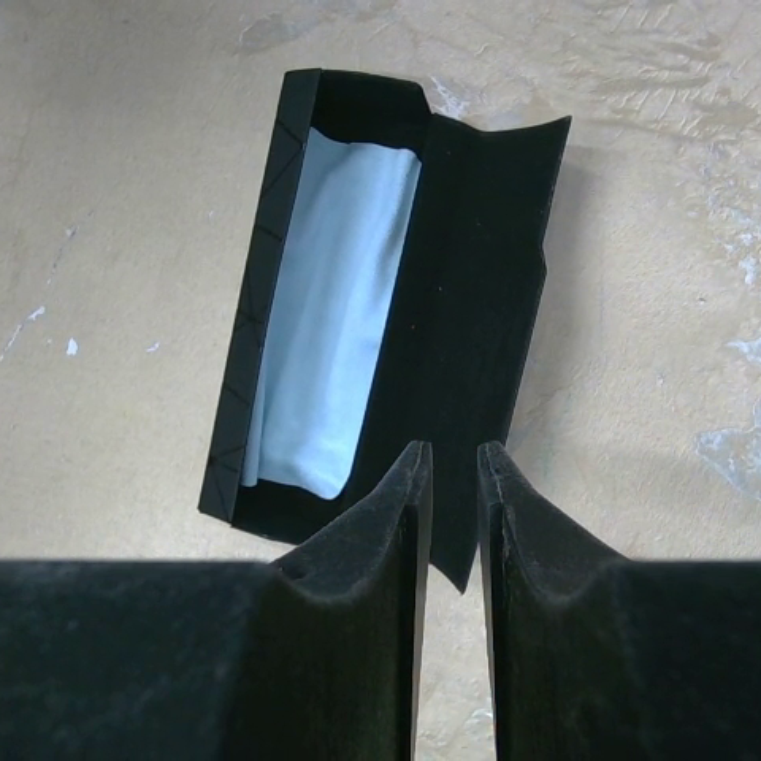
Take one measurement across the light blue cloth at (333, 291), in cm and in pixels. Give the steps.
Real size ≈ 13.2 cm
Edge pixels: (292, 483), (366, 144)
Size in the image = √((366 − 292)² + (483 − 144)²) = 347 px
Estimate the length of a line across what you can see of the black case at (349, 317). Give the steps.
Real size ≈ 10.2 cm
Edge pixels: (239, 295), (525, 354)
Size in the image = √((525 − 239)² + (354 − 295)²) = 292 px
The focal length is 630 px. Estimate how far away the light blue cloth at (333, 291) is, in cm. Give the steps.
Depth = focal length × real size ÷ size in the image = 630 × 13.2 ÷ 347 = 24.0 cm
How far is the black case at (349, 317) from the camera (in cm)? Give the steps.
Depth = focal length × real size ÷ size in the image = 630 × 10.2 ÷ 292 = 22.0 cm
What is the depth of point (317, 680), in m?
0.051
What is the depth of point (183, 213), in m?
0.252
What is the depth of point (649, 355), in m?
0.228
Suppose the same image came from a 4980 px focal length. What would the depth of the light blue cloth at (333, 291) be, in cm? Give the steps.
Depth = focal length × real size ÷ size in the image = 4980 × 13.2 ÷ 347 = 189.4 cm
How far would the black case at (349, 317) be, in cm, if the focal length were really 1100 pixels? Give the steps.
Depth = focal length × real size ÷ size in the image = 1100 × 10.2 ÷ 292 = 38.4 cm
